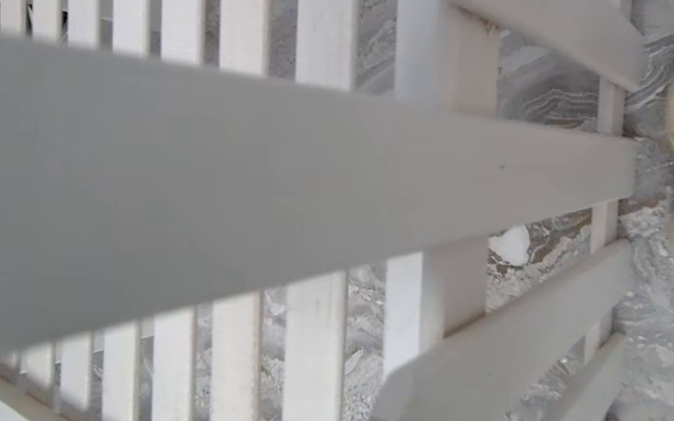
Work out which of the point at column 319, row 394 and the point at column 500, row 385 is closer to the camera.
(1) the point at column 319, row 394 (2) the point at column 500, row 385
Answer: (2)
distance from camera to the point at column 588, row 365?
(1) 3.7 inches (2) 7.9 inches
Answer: (2)
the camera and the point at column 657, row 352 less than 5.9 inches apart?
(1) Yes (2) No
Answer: (2)
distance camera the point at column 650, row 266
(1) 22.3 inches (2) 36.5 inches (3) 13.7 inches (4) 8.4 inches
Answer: (4)
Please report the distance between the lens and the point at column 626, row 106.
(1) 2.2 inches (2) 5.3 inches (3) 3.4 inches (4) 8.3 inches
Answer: (4)
